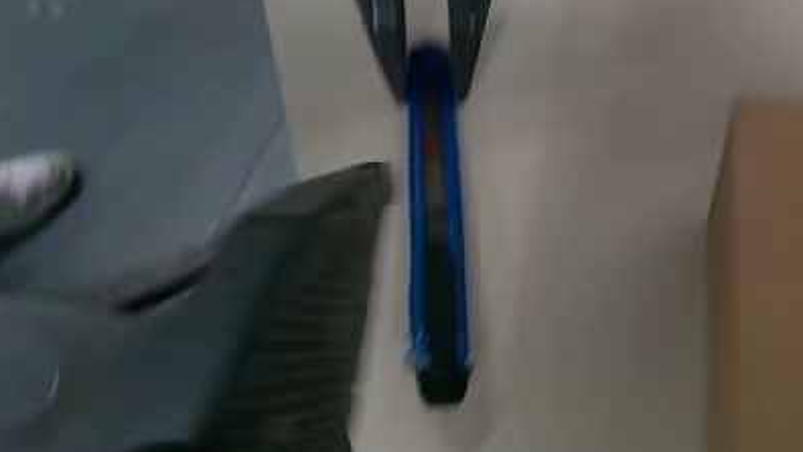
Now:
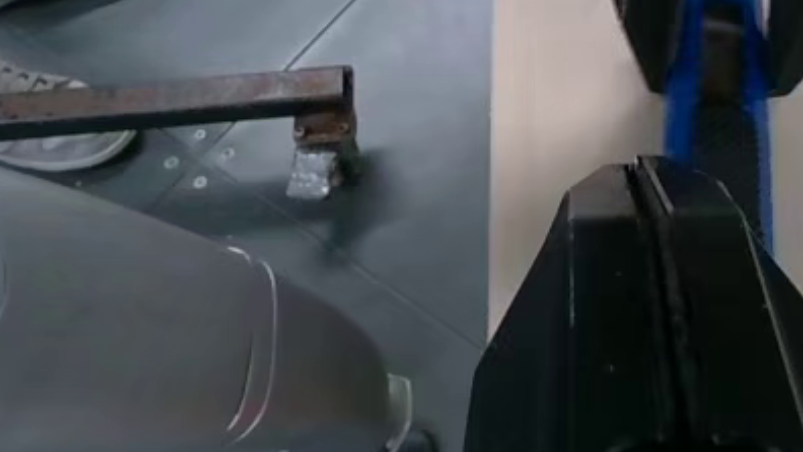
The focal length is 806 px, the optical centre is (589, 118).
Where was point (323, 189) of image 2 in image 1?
hidden
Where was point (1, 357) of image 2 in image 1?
[64, 408]
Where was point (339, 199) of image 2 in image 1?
hidden
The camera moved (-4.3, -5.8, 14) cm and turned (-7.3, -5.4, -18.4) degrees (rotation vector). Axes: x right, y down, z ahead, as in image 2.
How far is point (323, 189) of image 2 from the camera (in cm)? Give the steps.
In image 1: hidden, so can't triangulate
Depth ≈ 81.8 cm
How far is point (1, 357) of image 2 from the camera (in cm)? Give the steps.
In image 1: (64, 408)
Lens distortion: small
Without the rotation = (64, 408) rotated by (7.3, 5.4, 18.4) degrees = (133, 133)
Shift in y = 133 - 357 = -224 px
Pixels from centre = 133 - 118 = 15 px
Depth = (focal length × move down - pixels from centre × move ahead) / shift = (806 × (-5.8) - 15 × 14) / (-224) = (-4674.8 - 210) / (-224) = -4884.8 / (-224) = 21.8 cm
